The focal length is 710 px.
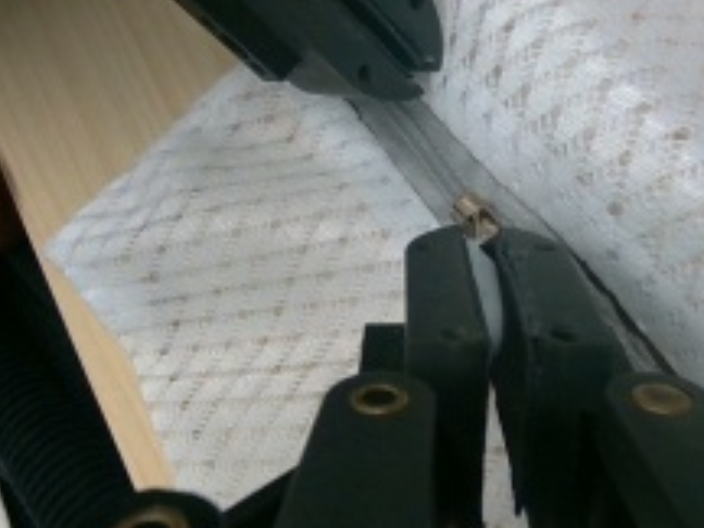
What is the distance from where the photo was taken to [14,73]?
7.69 inches

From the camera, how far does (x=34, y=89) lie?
19.0 cm

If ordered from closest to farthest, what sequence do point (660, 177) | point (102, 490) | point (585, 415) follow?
point (585, 415) < point (660, 177) < point (102, 490)

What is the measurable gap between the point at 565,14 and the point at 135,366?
0.359 ft

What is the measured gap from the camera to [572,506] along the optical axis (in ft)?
0.22

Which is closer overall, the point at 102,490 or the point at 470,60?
the point at 470,60

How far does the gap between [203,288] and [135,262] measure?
0.060 feet

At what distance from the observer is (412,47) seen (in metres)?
0.12

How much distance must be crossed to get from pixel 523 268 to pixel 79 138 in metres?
0.13

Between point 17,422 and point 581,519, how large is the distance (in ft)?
0.49

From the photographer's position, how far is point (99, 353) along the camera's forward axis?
0.536 feet

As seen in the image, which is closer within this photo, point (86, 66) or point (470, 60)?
point (470, 60)

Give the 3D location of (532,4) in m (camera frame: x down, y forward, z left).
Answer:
(-0.042, 0.111, -0.029)

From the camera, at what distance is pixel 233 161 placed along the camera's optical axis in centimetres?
14.8

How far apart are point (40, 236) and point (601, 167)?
0.447 feet

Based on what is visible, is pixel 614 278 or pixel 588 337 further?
pixel 614 278

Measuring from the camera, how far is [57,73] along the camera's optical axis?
186mm

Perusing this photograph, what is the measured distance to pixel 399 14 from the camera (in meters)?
0.11

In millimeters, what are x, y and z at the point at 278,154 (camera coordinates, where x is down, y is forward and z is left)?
(-22, 143, 14)

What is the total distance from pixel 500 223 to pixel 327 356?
0.04 metres

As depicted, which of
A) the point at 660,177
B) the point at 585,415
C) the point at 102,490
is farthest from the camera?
the point at 102,490

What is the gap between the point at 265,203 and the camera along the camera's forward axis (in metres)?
0.14

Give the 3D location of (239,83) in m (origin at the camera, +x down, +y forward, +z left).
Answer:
(-0.038, 0.149, 0.023)
